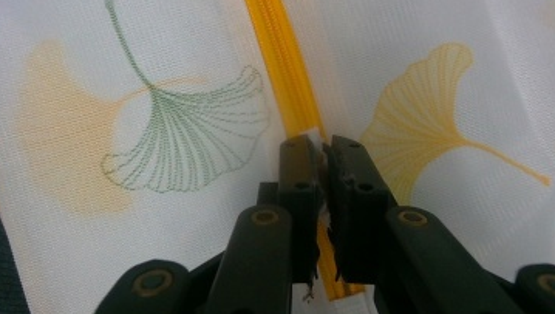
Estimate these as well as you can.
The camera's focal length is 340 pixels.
Looking at this photo, would you say the point at (320, 11) is nearer to the camera than the point at (343, 189)? Nope
What depth does the camera see the point at (221, 189) at? About 0.112 m.
How far is the point at (54, 126) from where the picture was taken? I'd say 0.109 m.
Give the depth of the point at (466, 82) relative to the camera. I'd estimate 0.118 m.
From the point at (54, 126), how far is the point at (466, 82)? ~0.141 m
How far does the point at (183, 129) lie from the point of view of this shot? Depth: 0.111 m.
Give the 3D distance separating the point at (320, 11) and the point at (221, 189). Looks like 0.069 m.
